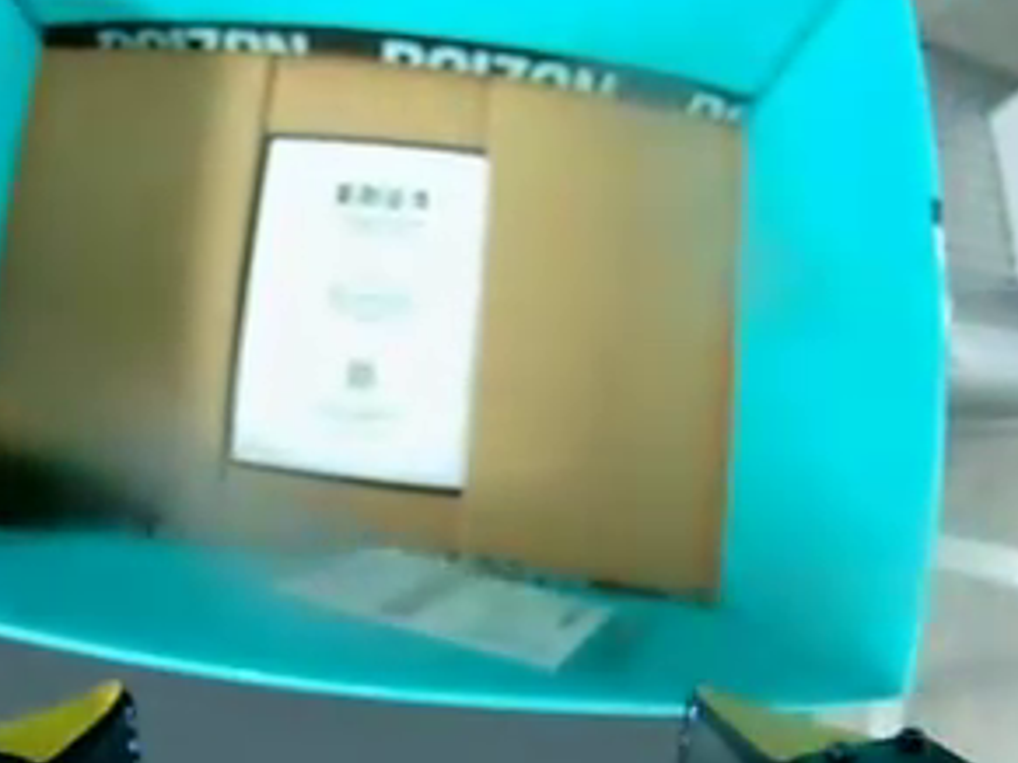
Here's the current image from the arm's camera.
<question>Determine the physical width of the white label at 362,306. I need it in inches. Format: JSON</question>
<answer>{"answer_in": 4.3}</answer>
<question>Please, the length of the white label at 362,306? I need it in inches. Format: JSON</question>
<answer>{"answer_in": 6.3}</answer>
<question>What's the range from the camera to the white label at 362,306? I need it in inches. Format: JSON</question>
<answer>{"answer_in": 13.5}</answer>
